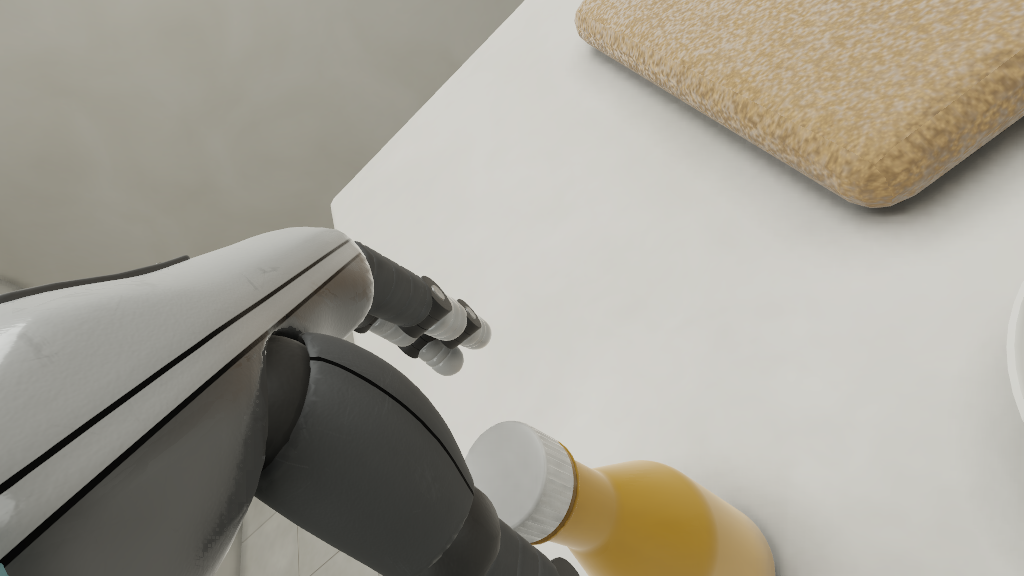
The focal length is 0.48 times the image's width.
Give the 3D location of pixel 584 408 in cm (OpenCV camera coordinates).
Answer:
(5.5, 9.1, 38.5)

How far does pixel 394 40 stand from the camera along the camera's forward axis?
1.823 meters

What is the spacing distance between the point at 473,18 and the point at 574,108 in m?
1.515

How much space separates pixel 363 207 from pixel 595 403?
0.580m

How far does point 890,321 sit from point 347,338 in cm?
201.6

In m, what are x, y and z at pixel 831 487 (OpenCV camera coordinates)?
(0.170, 0.106, 0.269)

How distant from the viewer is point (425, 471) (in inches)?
3.43

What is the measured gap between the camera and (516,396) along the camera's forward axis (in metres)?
0.431

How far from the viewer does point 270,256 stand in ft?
0.316

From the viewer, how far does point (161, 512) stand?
0.179ft

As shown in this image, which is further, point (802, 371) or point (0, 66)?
point (0, 66)

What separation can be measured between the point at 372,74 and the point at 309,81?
0.728 feet

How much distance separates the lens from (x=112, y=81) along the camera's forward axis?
63.37 inches

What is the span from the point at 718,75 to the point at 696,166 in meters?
0.073

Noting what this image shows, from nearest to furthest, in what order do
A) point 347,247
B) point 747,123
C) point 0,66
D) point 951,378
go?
point 347,247 < point 951,378 < point 747,123 < point 0,66

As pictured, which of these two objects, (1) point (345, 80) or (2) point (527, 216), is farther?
(1) point (345, 80)

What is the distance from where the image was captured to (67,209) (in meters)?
1.770

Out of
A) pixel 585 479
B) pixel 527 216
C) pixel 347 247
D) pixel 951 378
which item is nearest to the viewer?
pixel 347 247

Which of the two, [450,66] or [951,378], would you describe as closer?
[951,378]

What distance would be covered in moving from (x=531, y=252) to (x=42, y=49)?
6.101 feet

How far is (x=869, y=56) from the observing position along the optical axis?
1.053 ft

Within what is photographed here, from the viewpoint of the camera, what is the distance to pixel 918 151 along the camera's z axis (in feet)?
0.931

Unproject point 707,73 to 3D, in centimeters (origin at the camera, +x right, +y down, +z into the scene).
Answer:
(15.8, -17.3, 40.8)
